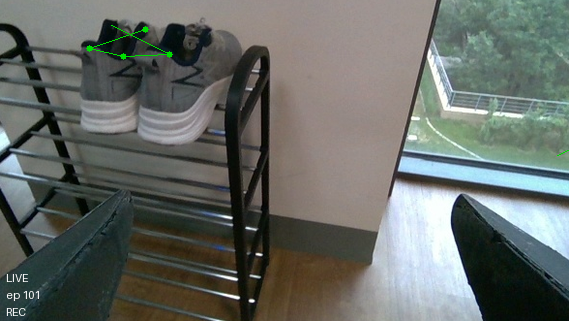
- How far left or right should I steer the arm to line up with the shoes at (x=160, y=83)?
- Left by 12.9 cm
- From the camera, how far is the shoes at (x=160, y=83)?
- 45.4 cm
